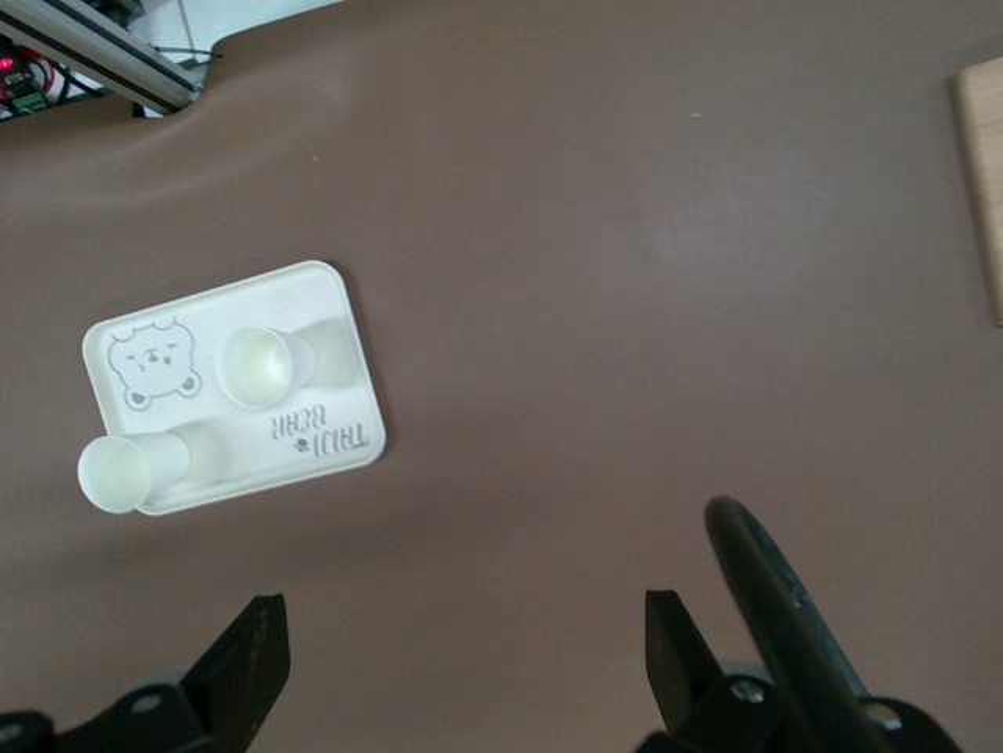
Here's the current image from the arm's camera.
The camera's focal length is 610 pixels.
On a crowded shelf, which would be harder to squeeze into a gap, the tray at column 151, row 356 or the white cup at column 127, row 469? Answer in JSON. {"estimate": "the tray"}
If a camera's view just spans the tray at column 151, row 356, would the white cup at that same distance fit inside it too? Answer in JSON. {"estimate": "yes"}
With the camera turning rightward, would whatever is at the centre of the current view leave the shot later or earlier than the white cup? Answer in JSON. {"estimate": "later"}
